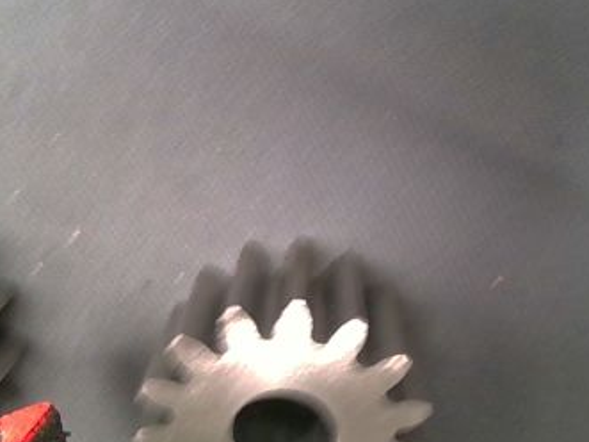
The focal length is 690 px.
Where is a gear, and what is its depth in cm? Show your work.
Position in the image: (282, 425)
Endpoints: (144, 381), (427, 404)
Size in pixels = √((427 - 144)² + (404 - 381)²) = 284 px
Real size ≈ 4.0 cm
Distance = focal length · real size / size in pixels = 690 · 4.0 / 284 = 9.7 cm
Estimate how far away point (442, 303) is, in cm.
11.9
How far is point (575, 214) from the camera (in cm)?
11.3
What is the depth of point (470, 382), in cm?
12.4
